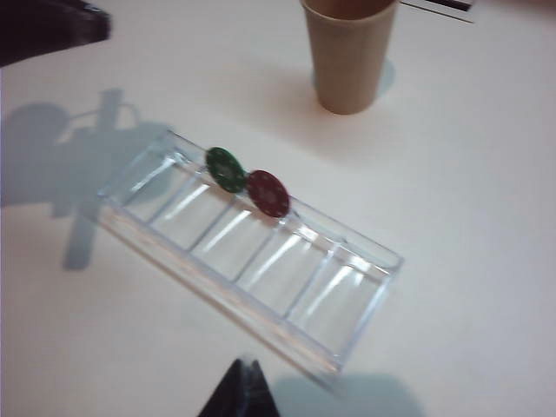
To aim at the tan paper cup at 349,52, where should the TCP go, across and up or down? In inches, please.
2 right / 1 up
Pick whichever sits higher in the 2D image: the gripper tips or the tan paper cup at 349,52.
the tan paper cup at 349,52
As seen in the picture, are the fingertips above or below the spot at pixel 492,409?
above
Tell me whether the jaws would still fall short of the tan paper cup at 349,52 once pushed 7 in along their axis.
yes
